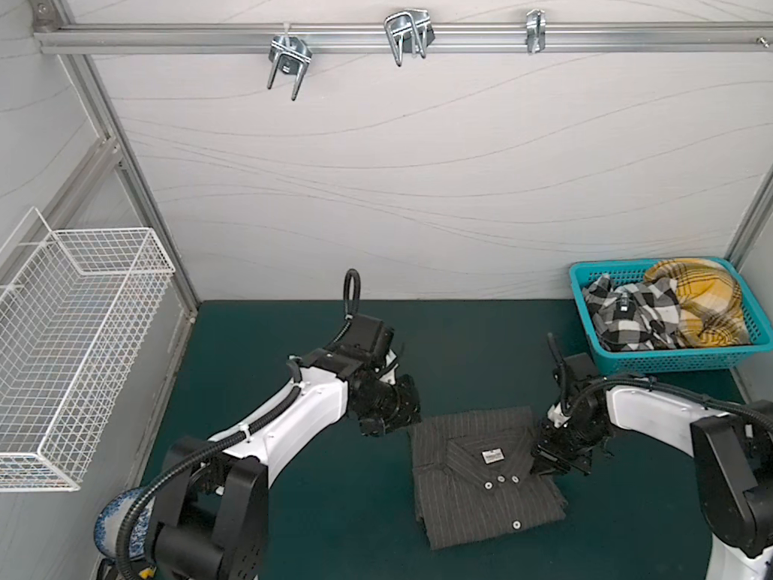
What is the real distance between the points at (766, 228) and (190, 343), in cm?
121.6
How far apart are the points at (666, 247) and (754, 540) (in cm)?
80.8
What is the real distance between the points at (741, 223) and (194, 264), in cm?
116.1
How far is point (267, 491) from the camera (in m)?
0.488
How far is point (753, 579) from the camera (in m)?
0.571
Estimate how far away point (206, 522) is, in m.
0.497
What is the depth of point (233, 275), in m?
1.224
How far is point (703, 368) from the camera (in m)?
1.093
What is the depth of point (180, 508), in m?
0.485
